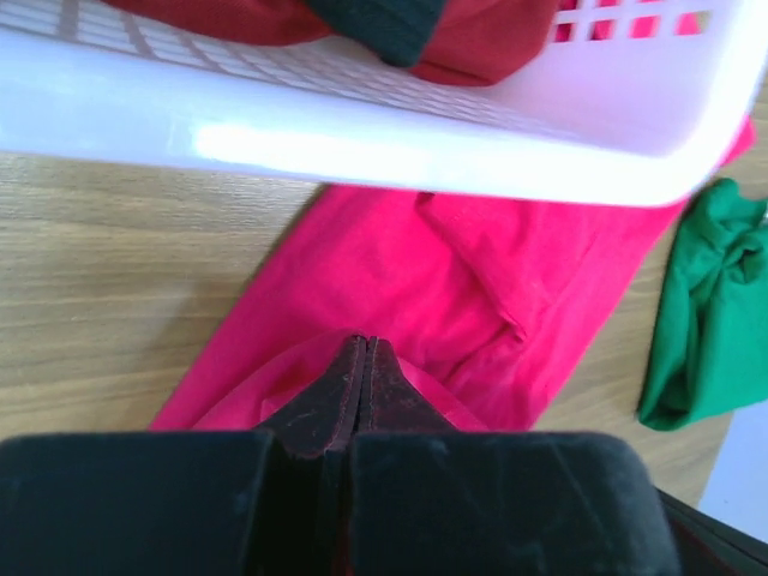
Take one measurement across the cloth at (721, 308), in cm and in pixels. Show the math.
True size ≈ 17.9 cm
Edge pixels: (699, 419), (743, 199)
Size in the image = √((743 - 699)² + (419 - 199)²) = 224 px
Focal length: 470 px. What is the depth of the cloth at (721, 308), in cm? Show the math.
Depth = focal length × true size / size in the image = 470 × 17.9 / 224 = 37.6 cm
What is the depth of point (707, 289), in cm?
35.3
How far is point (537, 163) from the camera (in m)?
0.103
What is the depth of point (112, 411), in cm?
17.4
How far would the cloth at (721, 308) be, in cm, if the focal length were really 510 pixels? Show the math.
Depth = focal length × true size / size in the image = 510 × 17.9 / 224 = 40.8 cm
